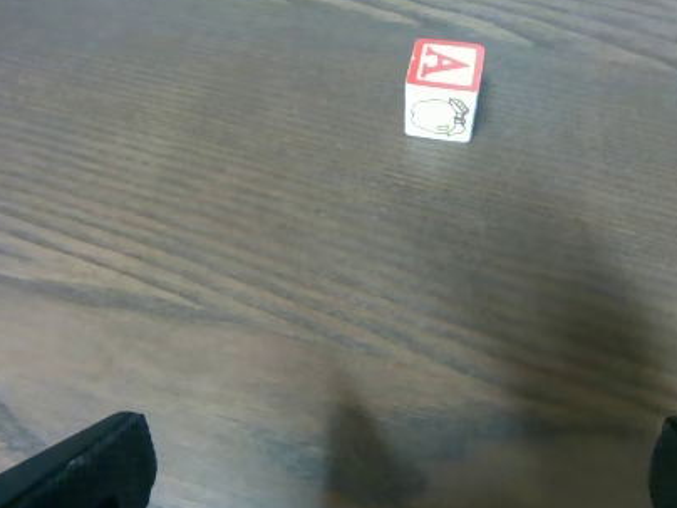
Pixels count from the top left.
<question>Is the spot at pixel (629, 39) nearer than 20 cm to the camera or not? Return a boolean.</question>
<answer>False</answer>
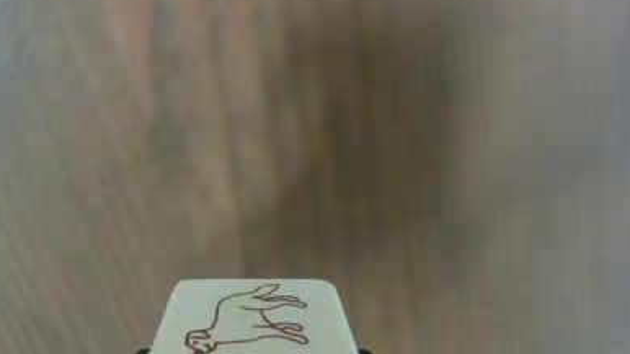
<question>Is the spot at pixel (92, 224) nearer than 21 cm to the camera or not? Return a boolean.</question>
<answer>True</answer>
